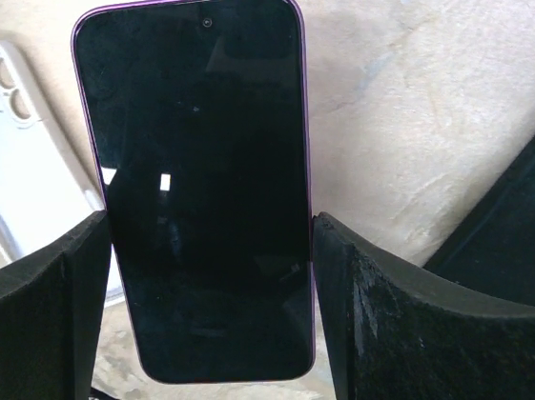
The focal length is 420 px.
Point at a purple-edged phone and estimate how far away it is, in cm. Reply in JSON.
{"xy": [191, 61], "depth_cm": 12.5}
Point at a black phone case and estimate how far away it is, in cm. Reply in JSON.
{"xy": [528, 250], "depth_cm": 16.0}
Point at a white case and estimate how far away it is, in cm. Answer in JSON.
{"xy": [26, 188], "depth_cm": 23.4}
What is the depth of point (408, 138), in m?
0.167
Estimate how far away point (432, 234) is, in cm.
17.5
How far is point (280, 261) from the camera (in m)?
0.146
